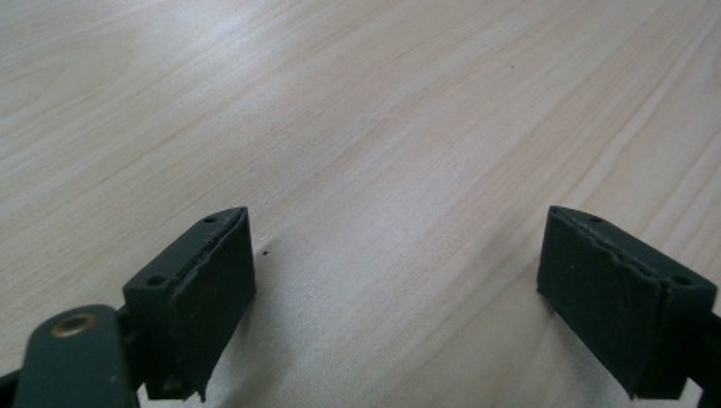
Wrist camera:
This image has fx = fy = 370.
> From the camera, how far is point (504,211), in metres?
0.115 metres
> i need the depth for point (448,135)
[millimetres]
129 millimetres
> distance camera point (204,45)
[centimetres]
15.1 centimetres
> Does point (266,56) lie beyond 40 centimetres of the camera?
Nope
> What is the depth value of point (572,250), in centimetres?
7.8 centimetres
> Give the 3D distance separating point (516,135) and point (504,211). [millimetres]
32 millimetres
